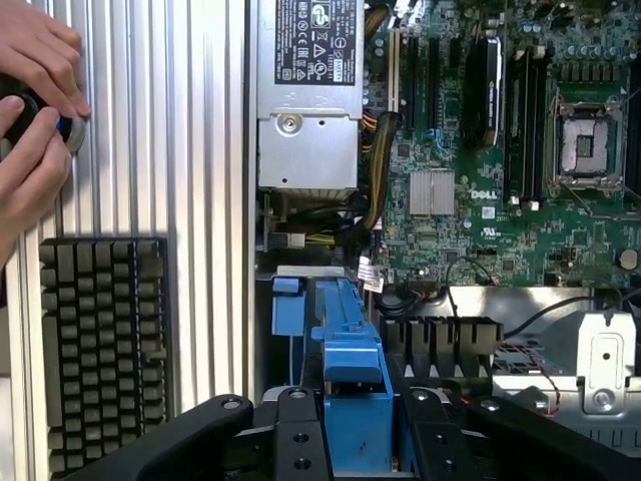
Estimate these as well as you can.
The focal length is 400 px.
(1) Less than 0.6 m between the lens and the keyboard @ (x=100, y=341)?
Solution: Yes.
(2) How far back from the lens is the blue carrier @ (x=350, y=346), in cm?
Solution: Approx. 12.7 cm.
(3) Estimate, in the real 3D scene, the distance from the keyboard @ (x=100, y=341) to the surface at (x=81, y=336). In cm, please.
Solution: Approx. 2.0 cm.
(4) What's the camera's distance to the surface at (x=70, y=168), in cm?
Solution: Approx. 41.7 cm.
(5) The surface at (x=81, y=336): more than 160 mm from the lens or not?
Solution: Yes.
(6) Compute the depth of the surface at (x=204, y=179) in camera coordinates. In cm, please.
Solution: Approx. 42.2 cm.
